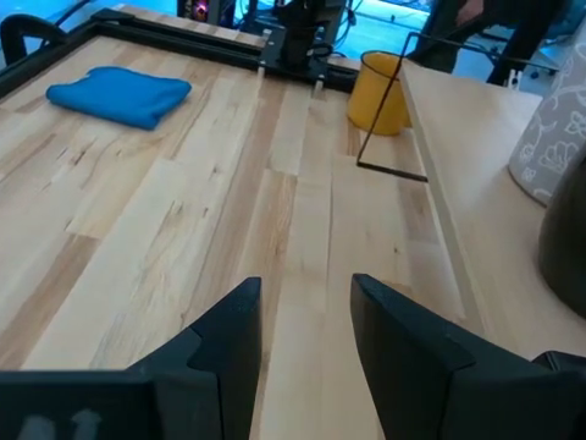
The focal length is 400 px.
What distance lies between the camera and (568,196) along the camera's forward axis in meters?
0.215

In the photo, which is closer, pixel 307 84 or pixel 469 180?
pixel 469 180

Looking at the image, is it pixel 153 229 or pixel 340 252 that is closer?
pixel 153 229

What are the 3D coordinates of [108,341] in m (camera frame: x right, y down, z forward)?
(-0.144, 0.095, 0.297)

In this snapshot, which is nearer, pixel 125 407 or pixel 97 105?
pixel 125 407

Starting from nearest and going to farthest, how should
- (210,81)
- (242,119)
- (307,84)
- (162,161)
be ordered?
(162,161) → (242,119) → (210,81) → (307,84)

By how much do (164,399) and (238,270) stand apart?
1.141ft

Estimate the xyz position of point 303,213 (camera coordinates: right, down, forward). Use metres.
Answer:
(0.011, -0.008, 0.465)

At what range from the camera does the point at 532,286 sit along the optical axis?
0.232 m

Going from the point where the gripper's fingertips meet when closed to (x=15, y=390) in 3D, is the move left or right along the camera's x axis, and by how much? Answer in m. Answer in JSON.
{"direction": "left", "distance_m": 0.028}

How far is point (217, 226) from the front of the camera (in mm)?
417

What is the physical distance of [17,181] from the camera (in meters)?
0.395

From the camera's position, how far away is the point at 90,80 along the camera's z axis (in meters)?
0.552

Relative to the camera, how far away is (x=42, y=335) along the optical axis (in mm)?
287

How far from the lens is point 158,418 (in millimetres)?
35

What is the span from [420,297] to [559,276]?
0.193 meters

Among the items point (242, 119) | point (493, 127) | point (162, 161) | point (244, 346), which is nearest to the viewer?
point (244, 346)

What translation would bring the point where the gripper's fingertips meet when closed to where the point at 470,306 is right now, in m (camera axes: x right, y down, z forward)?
(0.091, 0.026, 0.105)

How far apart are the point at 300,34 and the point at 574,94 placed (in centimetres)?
51.9

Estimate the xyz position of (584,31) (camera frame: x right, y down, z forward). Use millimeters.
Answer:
(2584, -1679, 3674)

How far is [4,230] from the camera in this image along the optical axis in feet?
1.137

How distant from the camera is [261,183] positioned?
0.488 m

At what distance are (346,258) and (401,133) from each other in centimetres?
33.1

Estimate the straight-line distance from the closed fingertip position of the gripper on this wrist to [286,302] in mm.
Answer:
263

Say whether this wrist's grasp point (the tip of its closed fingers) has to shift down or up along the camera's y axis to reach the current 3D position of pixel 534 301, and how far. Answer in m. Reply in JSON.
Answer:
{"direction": "down", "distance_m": 0.024}

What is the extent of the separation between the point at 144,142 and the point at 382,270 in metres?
0.329

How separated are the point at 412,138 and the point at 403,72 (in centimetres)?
23.1
